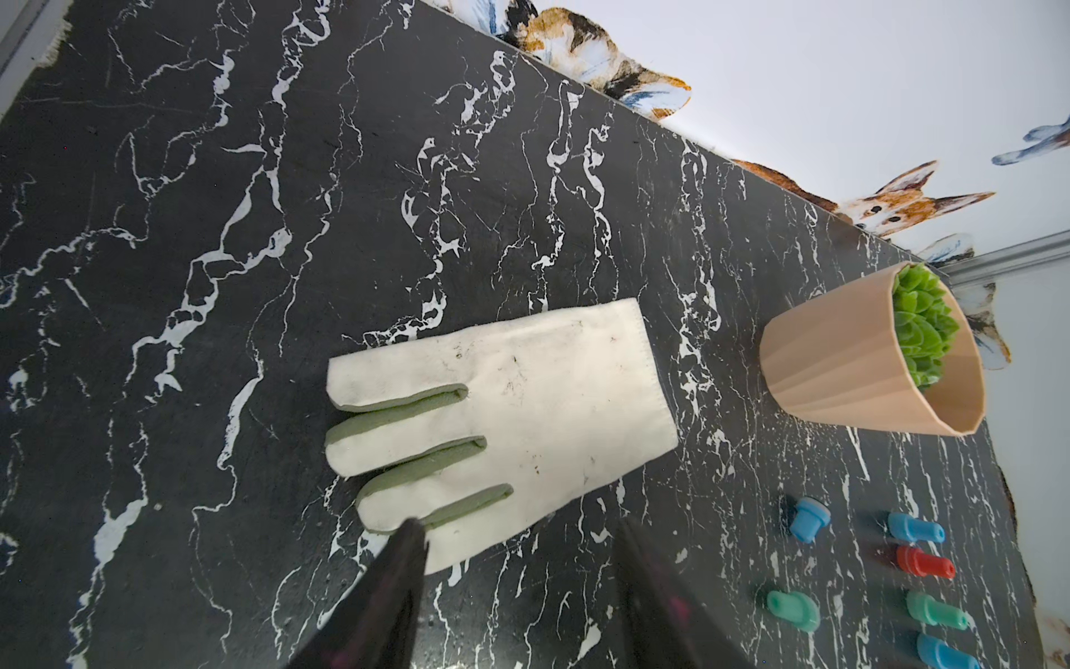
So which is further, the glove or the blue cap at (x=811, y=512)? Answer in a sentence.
The blue cap is the farther one.
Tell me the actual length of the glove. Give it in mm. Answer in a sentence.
It's 248 millimetres long.
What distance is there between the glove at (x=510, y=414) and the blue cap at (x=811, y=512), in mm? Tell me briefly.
~313 millimetres
